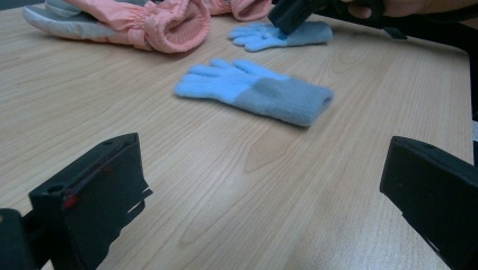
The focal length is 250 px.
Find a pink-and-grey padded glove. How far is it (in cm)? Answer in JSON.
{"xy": [165, 26], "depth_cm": 24.4}
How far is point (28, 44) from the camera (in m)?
0.29
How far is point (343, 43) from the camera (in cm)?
33.6
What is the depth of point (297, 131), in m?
0.19
